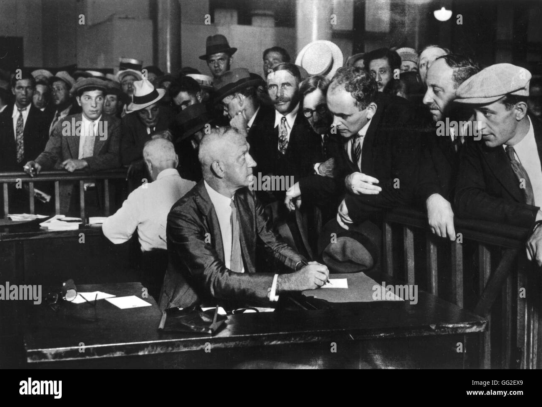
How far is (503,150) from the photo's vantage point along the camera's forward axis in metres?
3.21

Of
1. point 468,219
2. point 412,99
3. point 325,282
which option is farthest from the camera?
point 412,99

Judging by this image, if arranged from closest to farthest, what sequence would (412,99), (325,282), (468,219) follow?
(325,282), (468,219), (412,99)

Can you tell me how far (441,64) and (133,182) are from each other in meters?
2.35

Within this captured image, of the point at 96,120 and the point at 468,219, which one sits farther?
the point at 96,120

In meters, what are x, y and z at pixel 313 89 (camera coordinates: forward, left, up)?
(3.95, -0.32, 0.86)

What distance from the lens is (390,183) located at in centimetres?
371

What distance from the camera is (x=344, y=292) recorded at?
2.67 metres

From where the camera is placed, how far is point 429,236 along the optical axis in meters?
3.24

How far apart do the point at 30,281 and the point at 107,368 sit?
66.8 inches

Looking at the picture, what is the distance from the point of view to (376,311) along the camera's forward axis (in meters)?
2.37

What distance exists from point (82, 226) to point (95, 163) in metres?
0.49

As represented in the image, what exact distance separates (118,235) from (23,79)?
1.30m

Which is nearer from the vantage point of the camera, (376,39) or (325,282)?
(325,282)

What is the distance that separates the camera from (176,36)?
149 inches

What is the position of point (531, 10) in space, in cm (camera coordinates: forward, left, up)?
(347, -172, 127)

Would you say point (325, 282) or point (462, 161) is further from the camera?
point (462, 161)

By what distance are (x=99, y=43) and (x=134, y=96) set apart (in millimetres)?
449

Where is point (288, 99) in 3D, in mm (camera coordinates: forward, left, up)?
(4074, -133, 801)

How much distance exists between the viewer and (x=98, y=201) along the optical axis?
405cm

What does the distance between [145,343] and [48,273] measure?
2153mm

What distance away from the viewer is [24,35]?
356 centimetres
